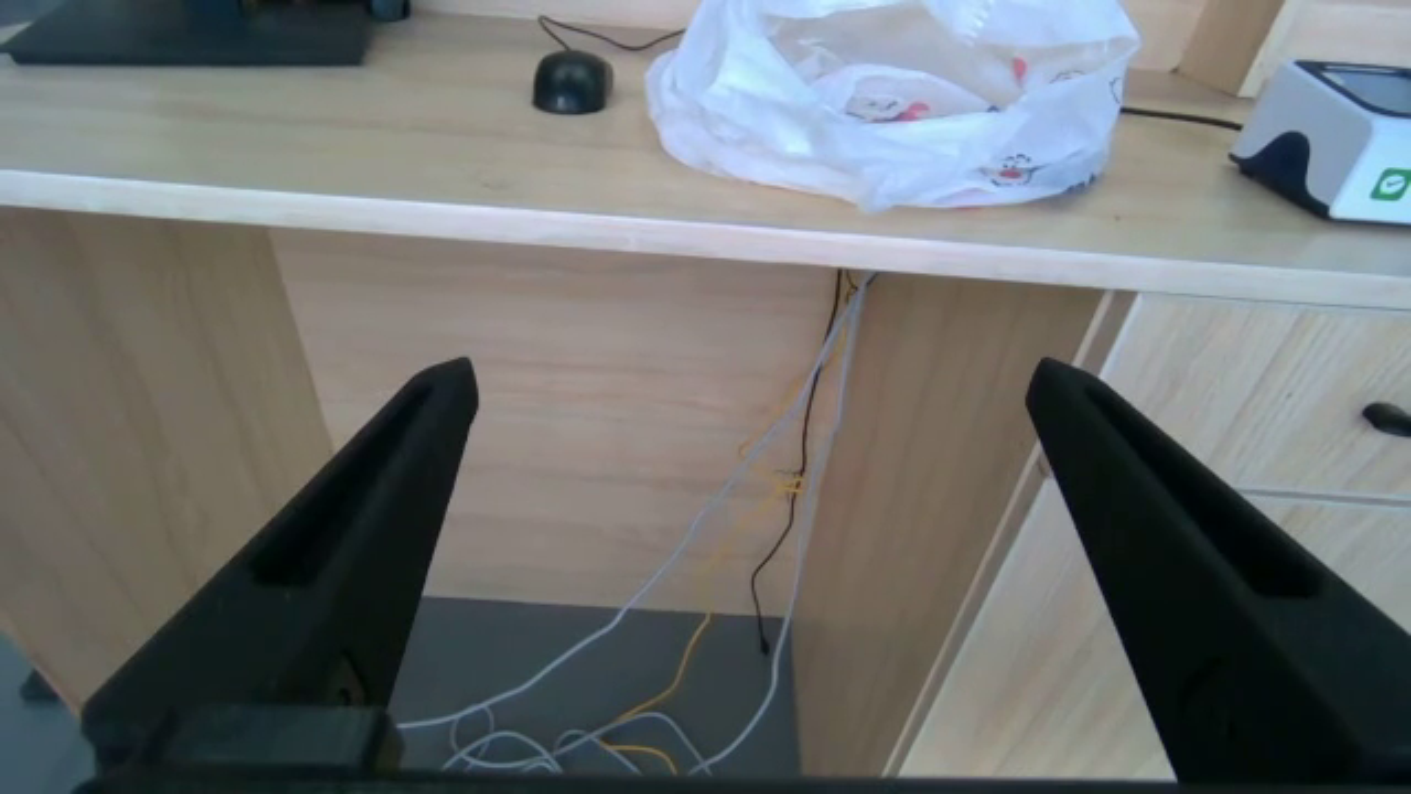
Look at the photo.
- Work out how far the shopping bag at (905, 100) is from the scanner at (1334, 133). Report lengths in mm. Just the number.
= 249
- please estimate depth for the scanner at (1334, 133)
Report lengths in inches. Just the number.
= 16.3
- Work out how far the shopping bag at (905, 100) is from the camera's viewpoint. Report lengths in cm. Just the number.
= 50.3
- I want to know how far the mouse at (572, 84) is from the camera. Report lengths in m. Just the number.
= 0.496
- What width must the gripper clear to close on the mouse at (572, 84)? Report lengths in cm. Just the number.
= 5.4
